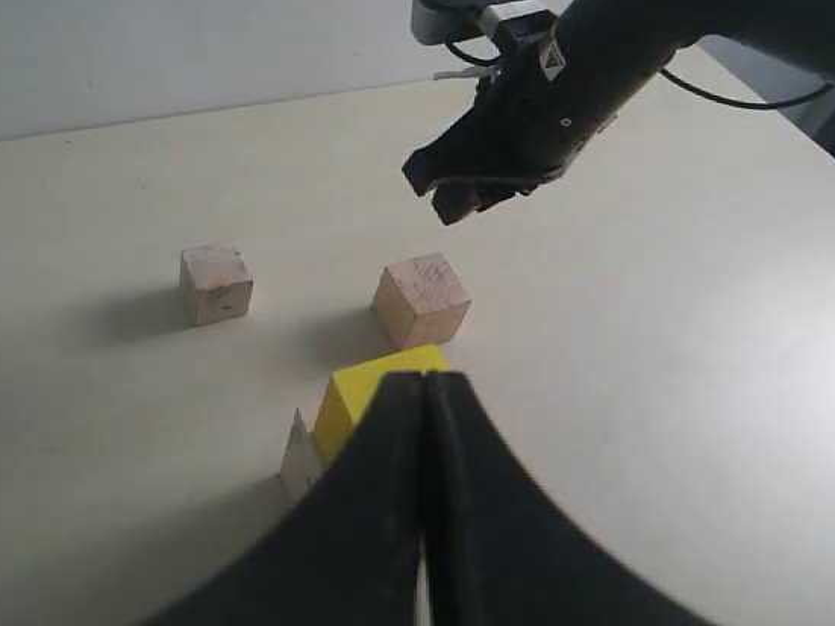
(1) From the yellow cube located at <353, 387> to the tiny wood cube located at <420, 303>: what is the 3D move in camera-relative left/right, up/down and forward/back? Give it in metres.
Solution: right by 0.032 m, up by 0.024 m, forward by 0.166 m
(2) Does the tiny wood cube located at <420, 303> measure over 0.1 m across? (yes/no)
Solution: no
